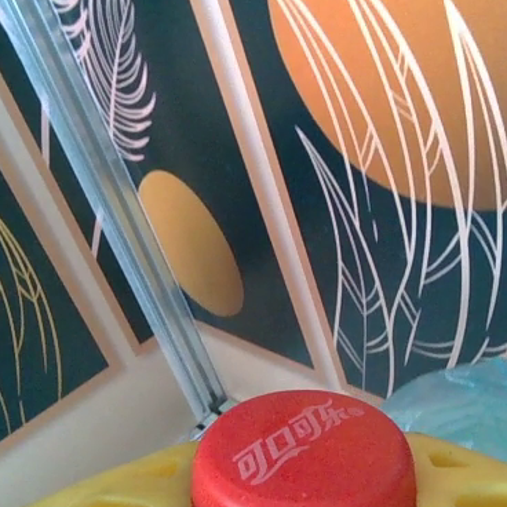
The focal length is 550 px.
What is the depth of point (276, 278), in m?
0.493
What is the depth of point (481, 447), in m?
0.183
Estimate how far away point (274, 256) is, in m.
0.474
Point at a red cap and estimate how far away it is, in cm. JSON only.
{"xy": [303, 476], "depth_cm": 6.7}
